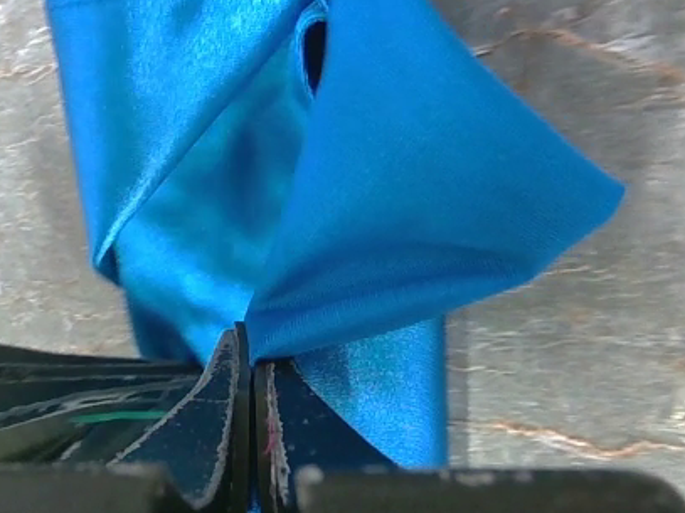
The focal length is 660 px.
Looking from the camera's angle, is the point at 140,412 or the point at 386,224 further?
the point at 140,412

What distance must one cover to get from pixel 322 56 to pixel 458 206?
0.133 feet

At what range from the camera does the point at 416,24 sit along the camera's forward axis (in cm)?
11.8

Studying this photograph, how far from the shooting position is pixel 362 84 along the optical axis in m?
0.116

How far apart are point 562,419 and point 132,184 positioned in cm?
11.3

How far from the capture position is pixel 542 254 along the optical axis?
12.6 centimetres

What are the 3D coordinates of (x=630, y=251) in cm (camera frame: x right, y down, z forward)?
(5.6, -0.1, 13.5)

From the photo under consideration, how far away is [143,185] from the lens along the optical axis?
0.153 metres

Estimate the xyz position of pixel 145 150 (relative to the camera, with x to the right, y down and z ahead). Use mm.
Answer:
(-45, -25, 148)

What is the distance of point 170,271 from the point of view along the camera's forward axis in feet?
0.534

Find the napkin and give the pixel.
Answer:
[302,137]

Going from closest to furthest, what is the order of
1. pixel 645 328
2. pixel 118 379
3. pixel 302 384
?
pixel 302 384 < pixel 645 328 < pixel 118 379

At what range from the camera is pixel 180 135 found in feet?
0.470

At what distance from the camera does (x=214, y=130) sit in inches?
5.72

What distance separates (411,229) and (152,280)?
7.6cm

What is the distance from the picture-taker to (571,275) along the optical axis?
0.463 ft

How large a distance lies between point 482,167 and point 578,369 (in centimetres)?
5.6
